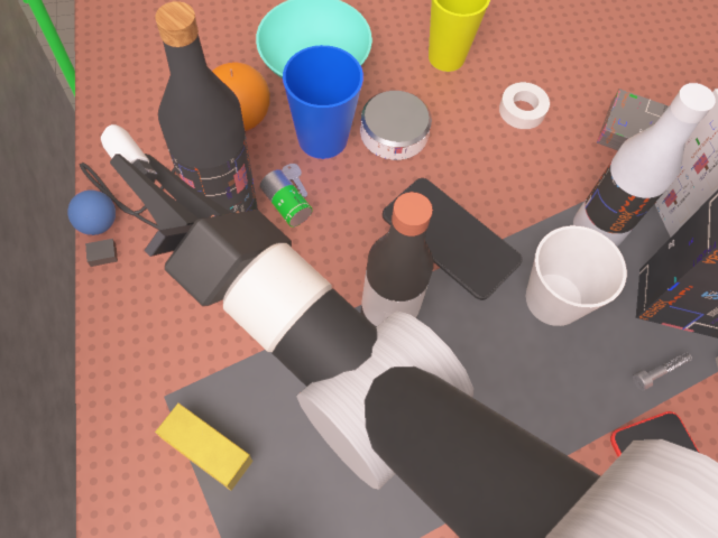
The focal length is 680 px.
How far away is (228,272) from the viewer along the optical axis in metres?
0.40

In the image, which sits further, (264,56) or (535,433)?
(264,56)

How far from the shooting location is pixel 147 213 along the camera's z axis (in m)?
0.78

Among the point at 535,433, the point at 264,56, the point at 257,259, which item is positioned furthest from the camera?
the point at 264,56

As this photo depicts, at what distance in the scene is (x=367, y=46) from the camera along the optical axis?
861 millimetres

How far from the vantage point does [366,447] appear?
379 millimetres

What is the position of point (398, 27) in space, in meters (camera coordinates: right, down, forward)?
(0.054, -0.328, 0.926)

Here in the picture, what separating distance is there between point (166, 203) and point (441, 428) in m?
0.22

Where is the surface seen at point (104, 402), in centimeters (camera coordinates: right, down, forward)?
(-25.9, 13.7, 68.6)

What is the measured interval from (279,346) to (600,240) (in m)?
0.42

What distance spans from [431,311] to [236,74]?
13.82 inches

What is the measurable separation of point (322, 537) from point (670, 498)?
481 mm

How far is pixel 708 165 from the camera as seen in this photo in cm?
71.5

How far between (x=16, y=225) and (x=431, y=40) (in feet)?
2.08

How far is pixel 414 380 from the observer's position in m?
0.37

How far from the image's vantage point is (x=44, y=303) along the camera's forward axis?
1031mm

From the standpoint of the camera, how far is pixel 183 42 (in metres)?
0.52

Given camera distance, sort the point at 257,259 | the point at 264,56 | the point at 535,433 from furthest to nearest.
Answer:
the point at 264,56 → the point at 535,433 → the point at 257,259

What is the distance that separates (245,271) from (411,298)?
246mm

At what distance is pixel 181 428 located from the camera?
64.3cm

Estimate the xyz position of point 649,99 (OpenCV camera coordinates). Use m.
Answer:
(0.358, -0.210, 0.854)

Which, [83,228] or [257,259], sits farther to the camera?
[83,228]
